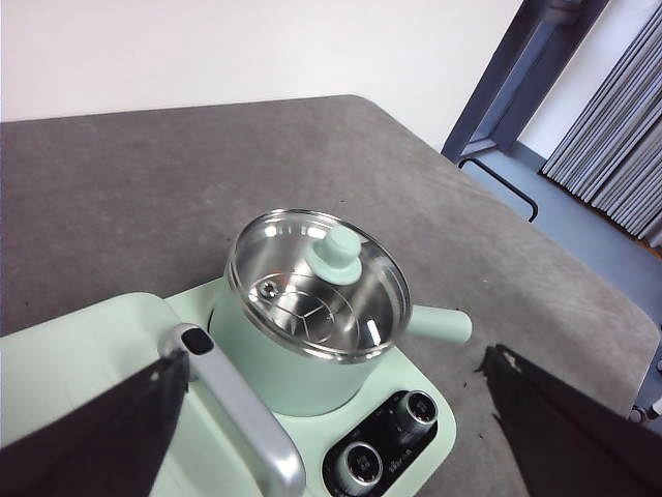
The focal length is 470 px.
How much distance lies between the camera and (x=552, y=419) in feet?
0.29

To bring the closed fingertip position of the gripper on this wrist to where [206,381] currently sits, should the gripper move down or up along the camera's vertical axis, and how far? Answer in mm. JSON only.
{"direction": "down", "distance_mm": 57}

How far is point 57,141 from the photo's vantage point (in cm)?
60.4

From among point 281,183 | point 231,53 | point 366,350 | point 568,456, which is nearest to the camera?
point 568,456

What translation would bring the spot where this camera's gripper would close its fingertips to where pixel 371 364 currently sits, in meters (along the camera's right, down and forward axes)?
(0.025, 0.062, 0.248)

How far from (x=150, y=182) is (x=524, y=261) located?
61.3 centimetres

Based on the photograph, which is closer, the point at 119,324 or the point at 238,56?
the point at 119,324

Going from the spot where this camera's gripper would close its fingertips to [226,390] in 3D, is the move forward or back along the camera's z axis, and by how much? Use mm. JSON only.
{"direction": "forward", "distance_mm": 183}

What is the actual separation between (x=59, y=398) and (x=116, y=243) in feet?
0.81

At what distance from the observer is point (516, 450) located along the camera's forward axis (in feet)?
0.35

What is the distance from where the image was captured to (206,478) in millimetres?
297

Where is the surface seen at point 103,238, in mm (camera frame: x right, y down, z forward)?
(-257, -11, 517)

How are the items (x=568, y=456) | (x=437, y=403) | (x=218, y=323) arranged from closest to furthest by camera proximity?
(x=568, y=456)
(x=218, y=323)
(x=437, y=403)

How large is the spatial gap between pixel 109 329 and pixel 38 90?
1.377ft

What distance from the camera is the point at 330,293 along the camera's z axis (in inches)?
15.76

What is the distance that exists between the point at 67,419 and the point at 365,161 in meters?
0.82

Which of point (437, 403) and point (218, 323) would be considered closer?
point (218, 323)

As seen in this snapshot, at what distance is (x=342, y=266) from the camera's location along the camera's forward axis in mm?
366

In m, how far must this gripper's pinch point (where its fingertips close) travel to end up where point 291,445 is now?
0.20

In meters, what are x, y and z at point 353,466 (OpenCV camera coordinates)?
(0.011, 0.163, 0.353)

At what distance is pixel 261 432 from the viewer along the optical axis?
0.29 metres

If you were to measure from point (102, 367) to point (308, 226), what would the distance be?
0.20 m

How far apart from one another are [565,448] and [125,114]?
750 mm

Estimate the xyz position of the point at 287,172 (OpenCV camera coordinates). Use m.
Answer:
(-0.082, -0.121, 0.744)

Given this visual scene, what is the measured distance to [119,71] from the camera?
0.66 metres

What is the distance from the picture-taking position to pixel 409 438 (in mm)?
407

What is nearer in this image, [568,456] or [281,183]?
[568,456]
